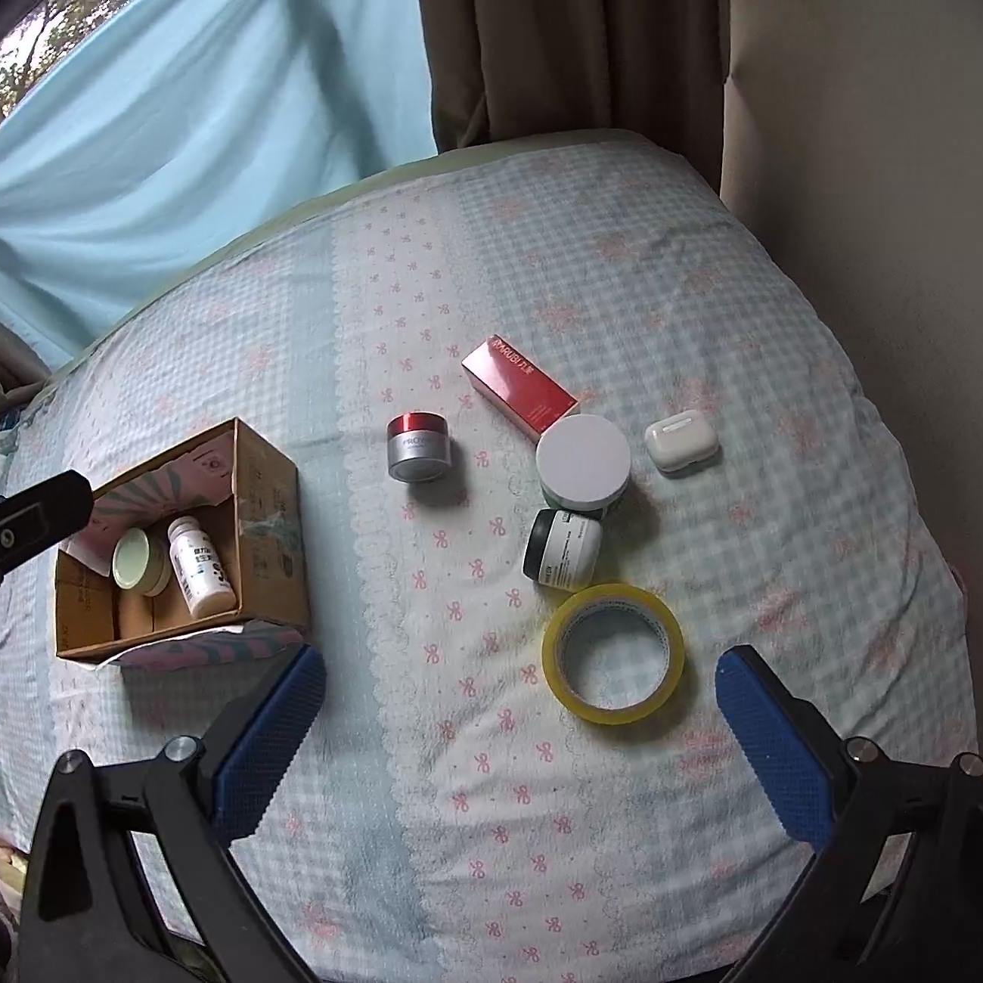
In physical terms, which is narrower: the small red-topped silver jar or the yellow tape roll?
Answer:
The small red-topped silver jar
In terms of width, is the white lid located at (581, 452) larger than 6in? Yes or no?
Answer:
No
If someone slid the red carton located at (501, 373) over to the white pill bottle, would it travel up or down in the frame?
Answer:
Down
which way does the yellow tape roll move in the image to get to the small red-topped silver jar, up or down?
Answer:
Up
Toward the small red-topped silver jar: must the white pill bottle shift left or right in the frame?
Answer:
Right
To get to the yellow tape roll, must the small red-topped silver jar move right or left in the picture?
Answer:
Right
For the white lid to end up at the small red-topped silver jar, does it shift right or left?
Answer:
Left
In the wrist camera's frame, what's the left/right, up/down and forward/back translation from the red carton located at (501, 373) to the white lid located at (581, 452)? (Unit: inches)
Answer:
2.3in to the right, 2.9in down, 1.9in back
